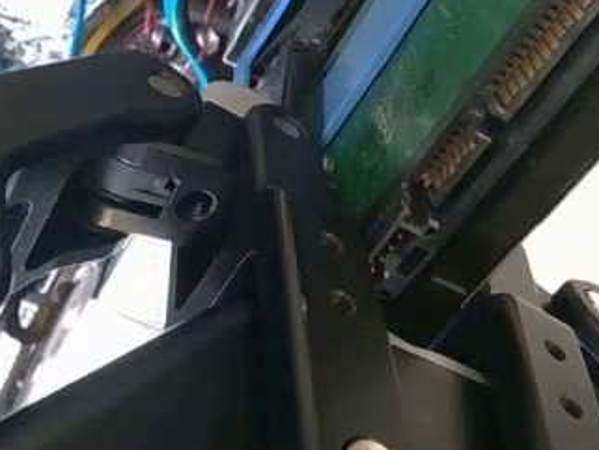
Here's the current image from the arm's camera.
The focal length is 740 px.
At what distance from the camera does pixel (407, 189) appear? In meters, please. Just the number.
0.107
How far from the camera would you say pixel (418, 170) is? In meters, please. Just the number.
0.107
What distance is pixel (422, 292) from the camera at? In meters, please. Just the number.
0.115
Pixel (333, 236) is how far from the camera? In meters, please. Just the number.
0.095
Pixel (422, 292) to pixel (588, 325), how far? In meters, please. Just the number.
0.026
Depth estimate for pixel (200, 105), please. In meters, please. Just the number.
0.113
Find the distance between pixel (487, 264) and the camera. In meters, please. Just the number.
0.110
